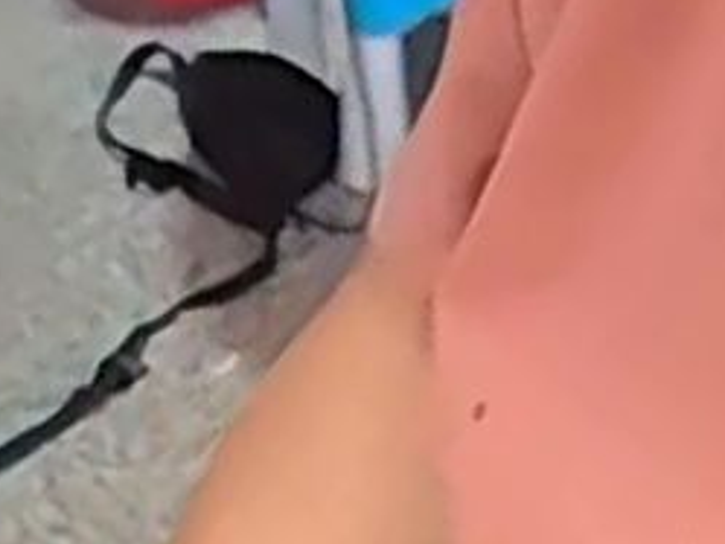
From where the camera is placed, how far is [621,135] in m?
0.28

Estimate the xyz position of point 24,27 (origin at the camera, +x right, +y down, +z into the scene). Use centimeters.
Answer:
(-34.8, -25.3, 217.0)

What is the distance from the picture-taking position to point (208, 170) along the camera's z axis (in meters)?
1.94

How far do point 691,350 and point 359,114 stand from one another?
1.65 m

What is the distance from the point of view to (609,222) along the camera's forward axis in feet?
0.95

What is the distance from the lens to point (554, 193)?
0.30m

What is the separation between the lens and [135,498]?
1.58m

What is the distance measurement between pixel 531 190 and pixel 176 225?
62.74 inches

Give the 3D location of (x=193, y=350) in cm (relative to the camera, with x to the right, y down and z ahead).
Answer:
(-13.8, 6.4, 173.5)

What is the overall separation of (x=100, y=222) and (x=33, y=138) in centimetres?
16.8

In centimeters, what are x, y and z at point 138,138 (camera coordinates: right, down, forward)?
(-21.6, -13.0, 204.1)

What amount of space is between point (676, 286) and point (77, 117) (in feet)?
5.92

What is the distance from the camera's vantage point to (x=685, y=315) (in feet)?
0.90

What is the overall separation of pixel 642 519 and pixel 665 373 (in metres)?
0.02

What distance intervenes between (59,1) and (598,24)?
1.99m

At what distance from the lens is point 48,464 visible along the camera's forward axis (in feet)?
5.29

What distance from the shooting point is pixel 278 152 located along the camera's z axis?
193.6 cm

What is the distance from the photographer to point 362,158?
1.90 meters
